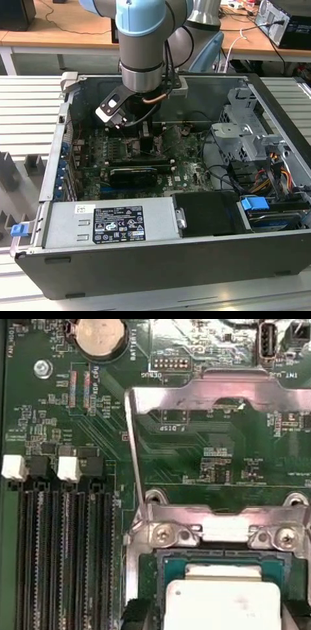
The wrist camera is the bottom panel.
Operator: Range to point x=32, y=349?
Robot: Its depth is about 17.4 cm.
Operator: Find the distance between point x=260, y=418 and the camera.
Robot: It's about 16.2 cm away.
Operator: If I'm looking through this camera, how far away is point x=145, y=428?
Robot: The camera is 16.8 cm from point x=145, y=428.
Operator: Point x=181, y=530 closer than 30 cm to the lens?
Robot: Yes
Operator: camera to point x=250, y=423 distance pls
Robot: It's roughly 16.3 cm from the lens.
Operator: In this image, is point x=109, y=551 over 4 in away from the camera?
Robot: Yes
